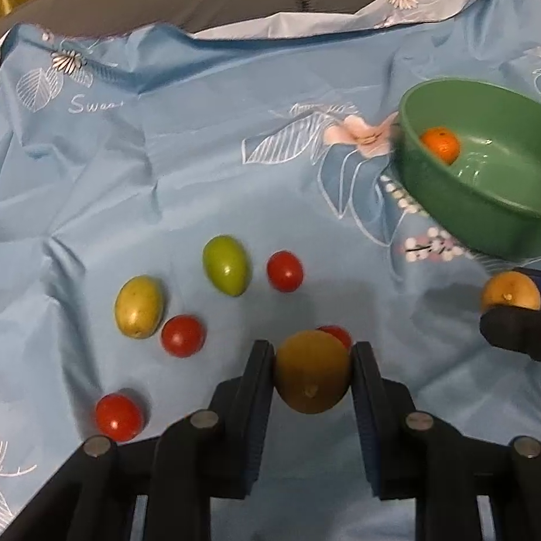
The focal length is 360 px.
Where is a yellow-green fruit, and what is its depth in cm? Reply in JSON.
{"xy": [139, 305], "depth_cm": 21.9}
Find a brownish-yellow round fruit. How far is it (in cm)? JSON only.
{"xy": [311, 371], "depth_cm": 10.6}
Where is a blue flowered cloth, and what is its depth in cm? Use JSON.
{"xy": [197, 160], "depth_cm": 30.1}
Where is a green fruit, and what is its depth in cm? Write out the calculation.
Pixel: (226, 265)
Opposite edges: (213, 237), (242, 295)
Size in the image = √((242 − 213)² + (295 − 237)²) = 65 px
Physical size ≈ 4.5 cm
Distance = focal length × physical size / size in the image = 360 × 4.5 / 65 = 24.9 cm
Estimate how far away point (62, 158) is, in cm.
32.9
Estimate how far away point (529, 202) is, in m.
0.320
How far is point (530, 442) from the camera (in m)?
0.065
